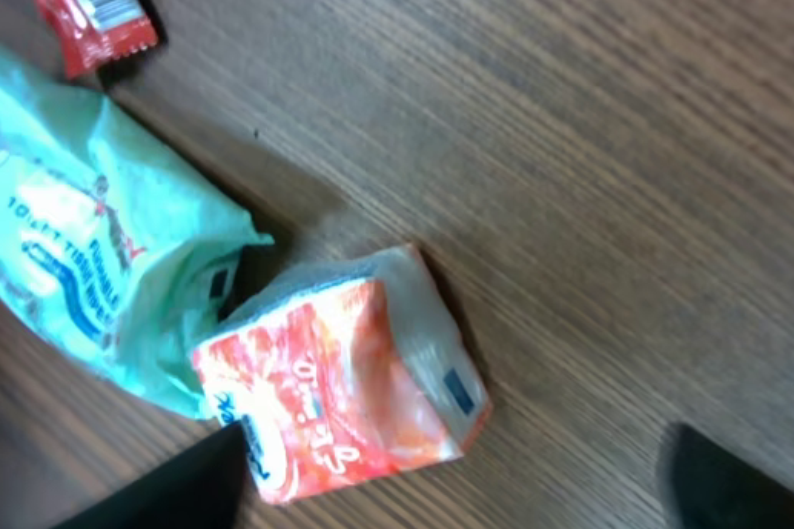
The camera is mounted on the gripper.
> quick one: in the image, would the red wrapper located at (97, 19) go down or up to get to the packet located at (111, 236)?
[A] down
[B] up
[A]
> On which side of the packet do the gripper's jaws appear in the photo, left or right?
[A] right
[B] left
[A]
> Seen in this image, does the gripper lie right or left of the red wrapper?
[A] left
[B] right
[B]
